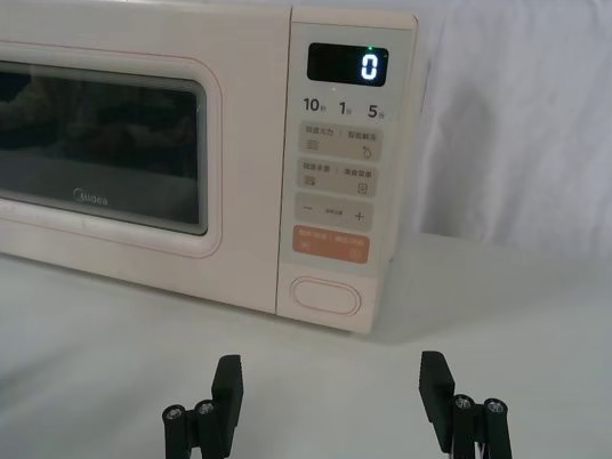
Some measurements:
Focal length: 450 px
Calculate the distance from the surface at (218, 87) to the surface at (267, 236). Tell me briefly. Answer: The surface at (267, 236) lies at a distance from the surface at (218, 87) of about 4.6 inches.
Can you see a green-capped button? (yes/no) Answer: no
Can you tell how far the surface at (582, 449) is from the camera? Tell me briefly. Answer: In camera coordinates, the surface at (582, 449) has a depth of 11.6 inches.
